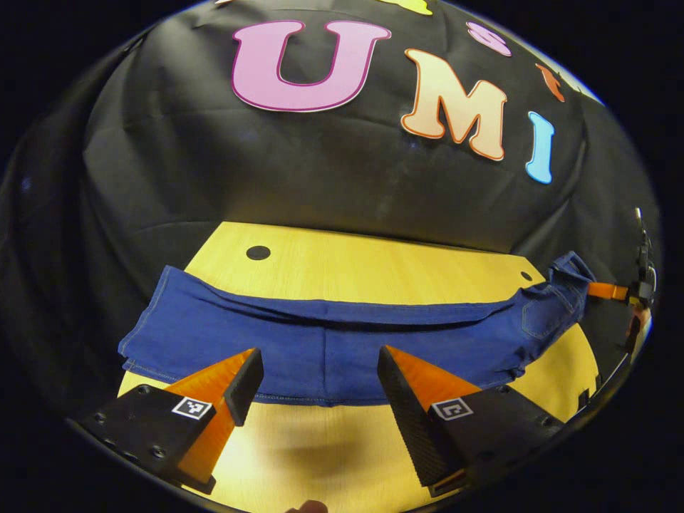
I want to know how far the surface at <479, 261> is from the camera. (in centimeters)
62.7cm
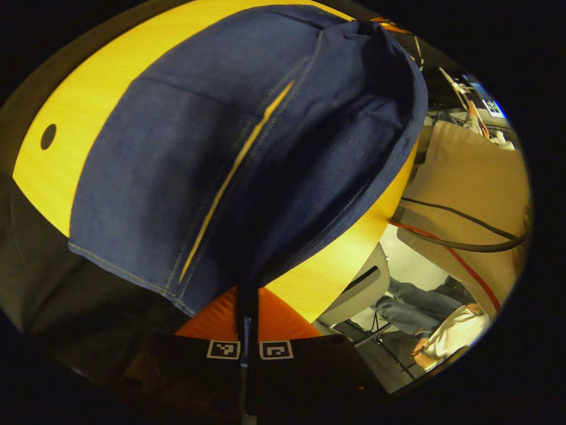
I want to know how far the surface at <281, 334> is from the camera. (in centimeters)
7.7cm
